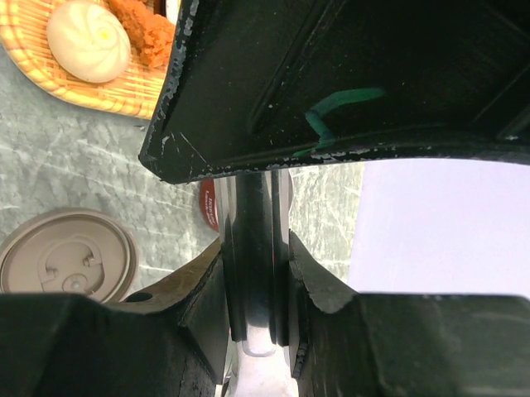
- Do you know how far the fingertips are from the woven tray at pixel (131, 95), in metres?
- 0.218 metres
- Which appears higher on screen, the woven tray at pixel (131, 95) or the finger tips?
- the woven tray at pixel (131, 95)
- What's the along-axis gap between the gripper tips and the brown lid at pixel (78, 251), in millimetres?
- 72 millimetres
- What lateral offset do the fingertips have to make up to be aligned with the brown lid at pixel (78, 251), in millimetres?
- 177 millimetres to the left
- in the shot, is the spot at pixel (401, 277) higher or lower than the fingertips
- lower
